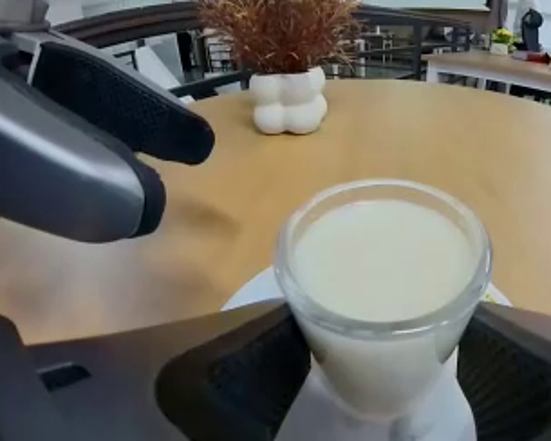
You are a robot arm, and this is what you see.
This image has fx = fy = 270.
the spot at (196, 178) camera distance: 30.6 cm
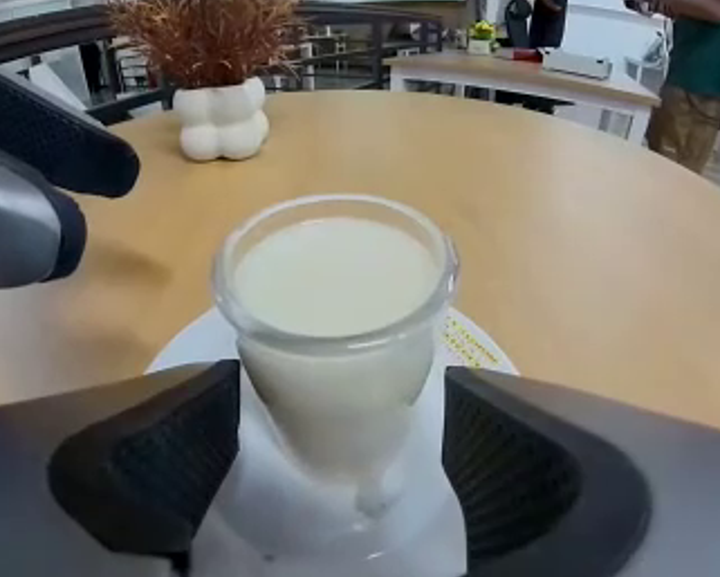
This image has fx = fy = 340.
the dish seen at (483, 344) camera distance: 14.7 cm
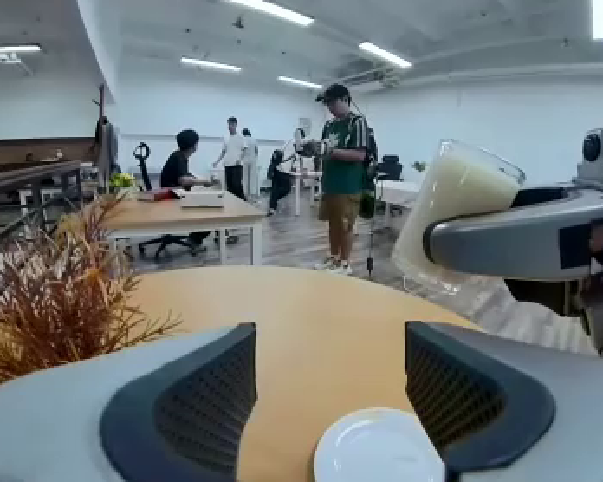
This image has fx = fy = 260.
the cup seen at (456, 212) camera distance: 12.0 cm
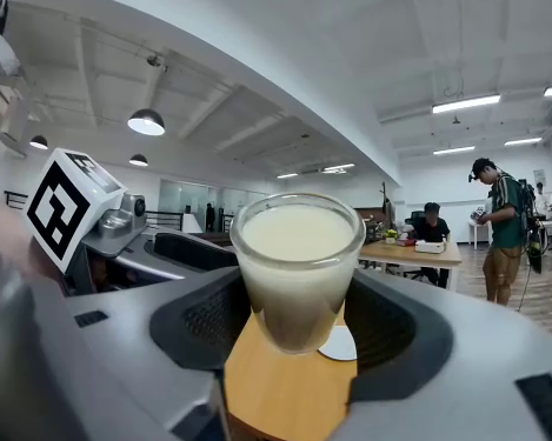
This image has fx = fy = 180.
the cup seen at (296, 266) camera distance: 6.1 cm
